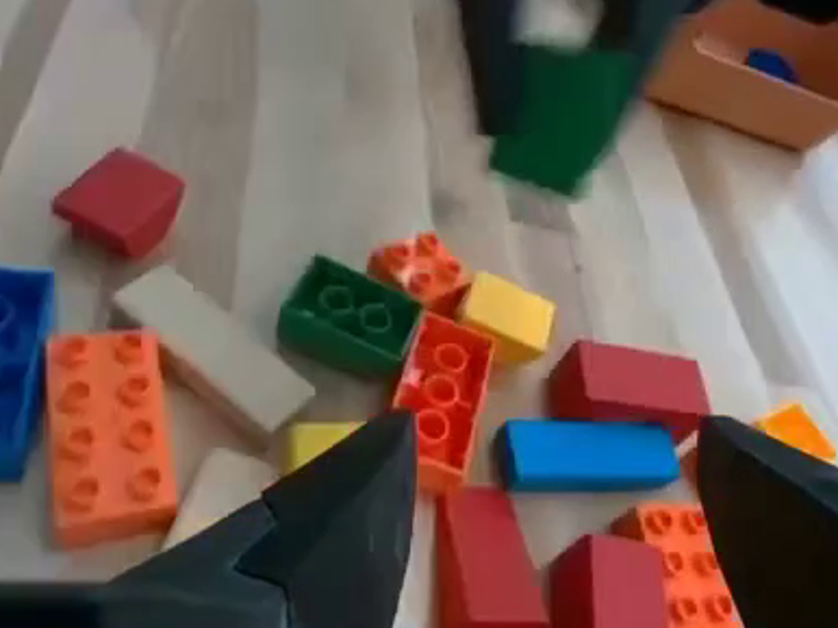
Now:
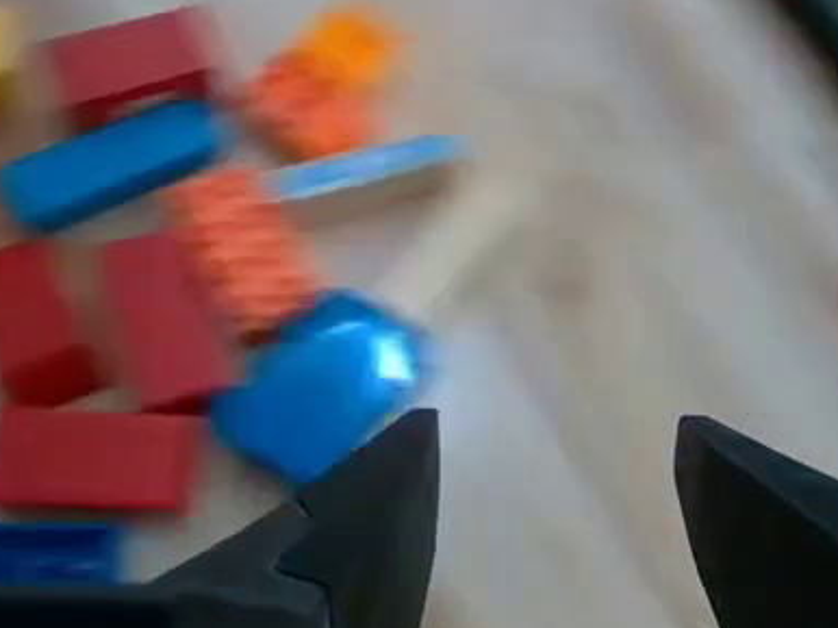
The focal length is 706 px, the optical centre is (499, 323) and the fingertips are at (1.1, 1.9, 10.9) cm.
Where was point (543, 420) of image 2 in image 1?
out of view
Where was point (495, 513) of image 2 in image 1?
out of view
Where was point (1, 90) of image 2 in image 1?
[523, 359]
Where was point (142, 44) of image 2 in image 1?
[653, 372]
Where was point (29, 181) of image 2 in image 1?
[519, 441]
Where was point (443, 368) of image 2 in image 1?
out of view
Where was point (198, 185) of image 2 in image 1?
[662, 510]
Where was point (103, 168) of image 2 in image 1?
[581, 457]
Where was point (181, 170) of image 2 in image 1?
[639, 486]
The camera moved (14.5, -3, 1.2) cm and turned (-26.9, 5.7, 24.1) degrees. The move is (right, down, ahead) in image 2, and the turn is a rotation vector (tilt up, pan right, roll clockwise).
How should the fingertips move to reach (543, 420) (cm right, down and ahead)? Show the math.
Same point in image 1: out of view, so can't triangulate
Estimated depth ~ 28.4 cm
Right of the camera = (x - centre x) * depth / focal length = (543 - 499) * 28.4 / 706 = 1.8 cm
Down from the camera = (y - centre y) * depth / focal length = (420 - 323) * 28.4 / 706 = 3.9 cm
Offset = (right, down, depth) - fingertips = (1.8, 3.9, 28.4) - (1.1, 1.9, 10.9) = (0.7, 2.0, 17.5) cm
Would the fingertips close on that exact spot? no
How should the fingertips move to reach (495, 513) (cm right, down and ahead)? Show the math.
Same point in image 1: out of view, so can't triangulate
Estimated depth ~ 26.8 cm
Right of the camera = (x - centre x) * depth / focal length = (495 - 499) * 26.8 / 706 = -0.2 cm
Down from the camera = (y - centre y) * depth / focal length = (513 - 323) * 26.8 / 706 = 7.2 cm
Offset = (right, down, depth) - fingertips = (-0.2, 7.2, 26.8) - (1.1, 1.9, 10.9) = (-1.3, 5.3, 15.9) cm
Would the fingertips close on that exact spot? no
